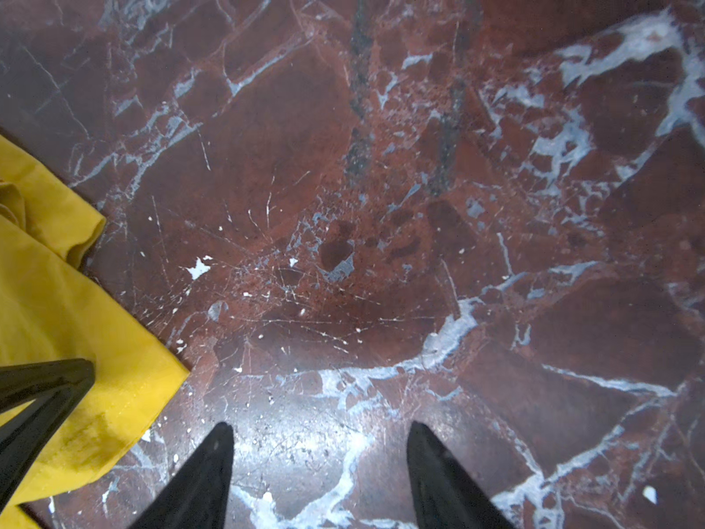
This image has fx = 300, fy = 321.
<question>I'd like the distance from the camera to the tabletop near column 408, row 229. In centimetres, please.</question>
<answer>about 15.4 centimetres</answer>
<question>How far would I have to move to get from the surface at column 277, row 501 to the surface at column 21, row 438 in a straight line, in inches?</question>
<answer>about 4.9 inches</answer>
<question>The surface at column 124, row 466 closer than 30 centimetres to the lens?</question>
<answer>yes</answer>
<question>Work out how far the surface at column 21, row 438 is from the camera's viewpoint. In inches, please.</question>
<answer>about 4.6 inches</answer>
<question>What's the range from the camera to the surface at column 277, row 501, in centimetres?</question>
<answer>about 15.5 centimetres</answer>
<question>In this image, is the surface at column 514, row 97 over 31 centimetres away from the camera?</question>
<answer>no</answer>
